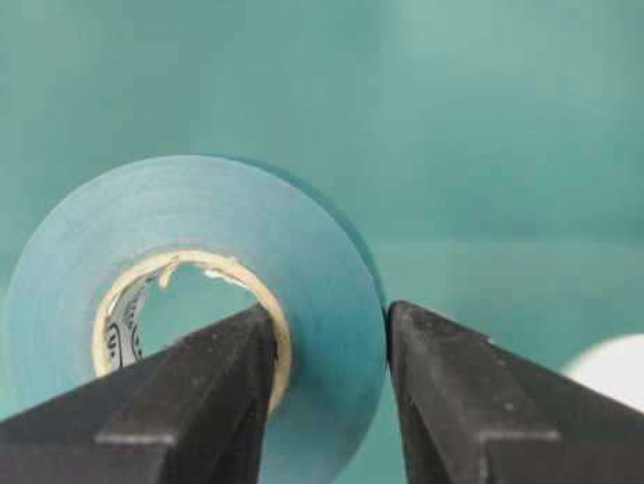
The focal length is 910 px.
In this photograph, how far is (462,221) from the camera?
10.61 inches

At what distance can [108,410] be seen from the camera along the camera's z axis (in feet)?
0.313

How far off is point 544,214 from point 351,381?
145mm

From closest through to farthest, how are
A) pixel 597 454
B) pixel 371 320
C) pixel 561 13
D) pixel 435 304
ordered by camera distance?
pixel 597 454
pixel 371 320
pixel 435 304
pixel 561 13

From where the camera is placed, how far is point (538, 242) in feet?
0.887

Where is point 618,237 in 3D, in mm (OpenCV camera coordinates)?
(90, -1, 274)

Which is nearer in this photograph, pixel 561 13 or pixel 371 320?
pixel 371 320

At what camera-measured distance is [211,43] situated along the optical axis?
0.889ft

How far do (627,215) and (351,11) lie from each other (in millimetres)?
104

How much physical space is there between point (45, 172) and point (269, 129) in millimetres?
65

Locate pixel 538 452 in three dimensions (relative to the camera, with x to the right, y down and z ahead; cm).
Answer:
(2.0, 2.0, 8.3)

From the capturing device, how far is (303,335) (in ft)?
0.472

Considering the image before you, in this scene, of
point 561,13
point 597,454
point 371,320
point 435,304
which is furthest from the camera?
point 561,13

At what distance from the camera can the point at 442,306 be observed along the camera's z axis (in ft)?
0.862

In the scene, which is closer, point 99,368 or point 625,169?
point 99,368

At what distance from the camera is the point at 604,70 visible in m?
0.289

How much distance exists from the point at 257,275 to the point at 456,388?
5.1 centimetres

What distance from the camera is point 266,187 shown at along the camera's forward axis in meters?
0.143

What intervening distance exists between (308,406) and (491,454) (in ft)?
0.216

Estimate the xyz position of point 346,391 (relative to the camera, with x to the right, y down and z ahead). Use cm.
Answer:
(0.4, 2.4, 14.5)

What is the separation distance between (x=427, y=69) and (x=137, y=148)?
0.298 ft

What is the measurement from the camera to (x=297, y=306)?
143 millimetres

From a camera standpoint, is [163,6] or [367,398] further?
[163,6]
